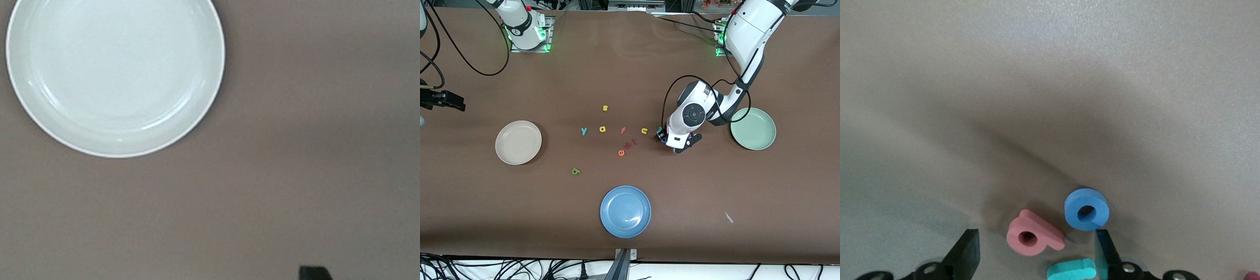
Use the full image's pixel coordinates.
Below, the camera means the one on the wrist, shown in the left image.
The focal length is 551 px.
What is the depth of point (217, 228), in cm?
57.5
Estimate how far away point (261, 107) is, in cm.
54.1
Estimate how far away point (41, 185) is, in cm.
56.0
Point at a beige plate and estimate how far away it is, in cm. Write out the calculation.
Location: (115, 48)
Endpoints: (6, 51), (224, 51)
Size in the image = 224 - 6 = 218 px
True size ~ 20.0 cm
Depth = focal length * true size / size in the image = 551 * 20.0 / 218 = 50.6 cm
